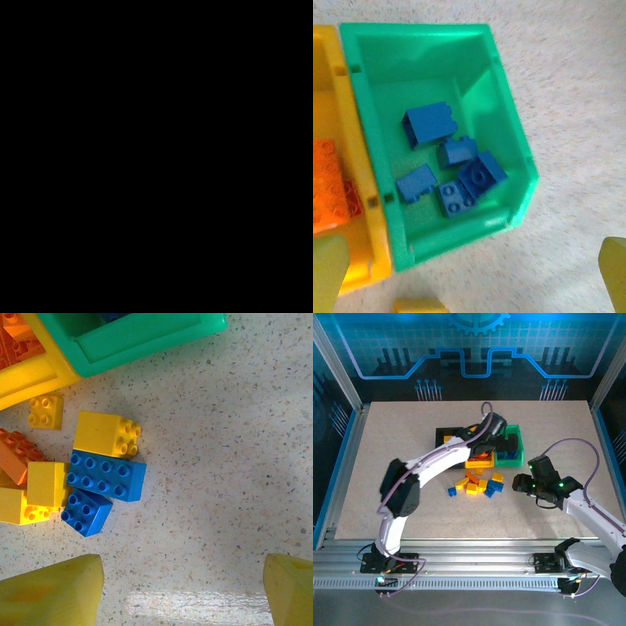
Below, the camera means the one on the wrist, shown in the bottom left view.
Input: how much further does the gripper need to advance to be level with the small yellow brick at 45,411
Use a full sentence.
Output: Counting only the direction the gripper points, the small yellow brick at 45,411 is ahead of the jaw tips by 17.6 cm.
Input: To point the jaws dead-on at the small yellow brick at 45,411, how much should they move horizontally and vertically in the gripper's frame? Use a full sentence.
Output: Lining up the fingers on the small yellow brick at 45,411 means moving them 13.0 cm left and 1.7 cm up.
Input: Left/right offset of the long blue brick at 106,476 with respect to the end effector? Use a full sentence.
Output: The lateral offset of the long blue brick at 106,476 from the gripper fingertips is 6.0 cm left.
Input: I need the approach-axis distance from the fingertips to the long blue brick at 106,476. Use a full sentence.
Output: The remaining forward travel before the fingers are even with the long blue brick at 106,476 is 11.5 cm.
